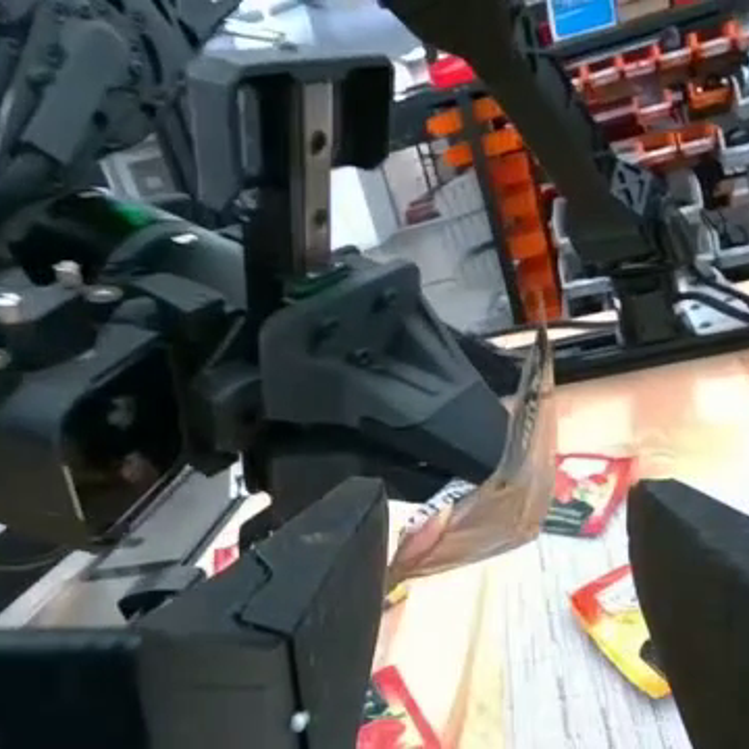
forward fingertip travel left to the packet at (506,500) - 0.038 metres
vertical TCP jog to the packet at (506,500) in wrist frame - 0.025 metres down
